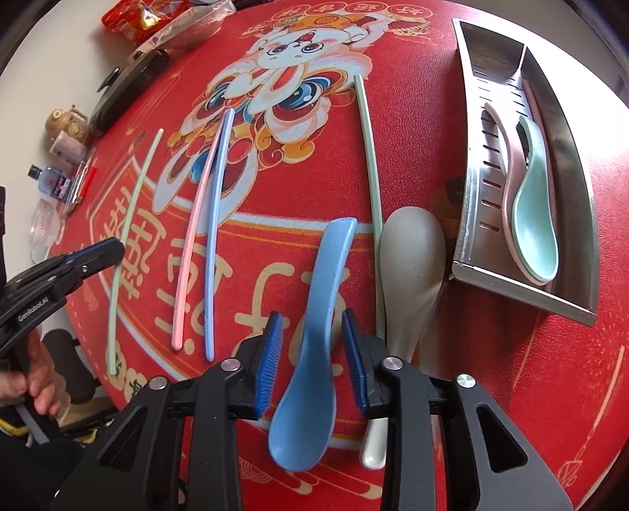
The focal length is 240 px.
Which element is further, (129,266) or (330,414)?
(129,266)

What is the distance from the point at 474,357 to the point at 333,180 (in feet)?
0.457

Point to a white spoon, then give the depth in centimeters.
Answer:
(409, 256), 11.1 centimeters

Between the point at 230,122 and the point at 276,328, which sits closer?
the point at 276,328

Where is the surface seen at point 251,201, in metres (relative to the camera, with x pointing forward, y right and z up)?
(0.168, -0.042, 0.043)

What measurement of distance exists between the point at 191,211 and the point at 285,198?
88 millimetres

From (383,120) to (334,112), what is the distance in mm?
40

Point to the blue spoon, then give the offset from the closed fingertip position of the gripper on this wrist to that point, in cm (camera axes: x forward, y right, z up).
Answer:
[311, 354], offset (-0.9, -0.1, -1.2)

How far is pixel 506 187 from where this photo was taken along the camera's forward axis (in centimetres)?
10.4

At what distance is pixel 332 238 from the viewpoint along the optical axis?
0.132 metres

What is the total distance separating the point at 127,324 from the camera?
18.4 cm

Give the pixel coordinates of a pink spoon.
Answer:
(516, 162)

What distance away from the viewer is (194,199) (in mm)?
188

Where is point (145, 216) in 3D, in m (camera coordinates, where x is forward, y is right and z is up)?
(0.208, -0.171, 0.046)

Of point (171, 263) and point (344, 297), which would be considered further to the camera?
point (171, 263)

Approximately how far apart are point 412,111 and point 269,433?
240 millimetres

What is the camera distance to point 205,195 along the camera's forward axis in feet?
0.606

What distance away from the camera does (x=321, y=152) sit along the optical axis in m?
0.161

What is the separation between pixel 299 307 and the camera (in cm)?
14.0

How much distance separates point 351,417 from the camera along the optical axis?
11.6cm

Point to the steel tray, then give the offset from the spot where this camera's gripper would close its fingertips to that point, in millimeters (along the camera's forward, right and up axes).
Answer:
[472,189], offset (-43, 71, 68)

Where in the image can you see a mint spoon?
(535,212)
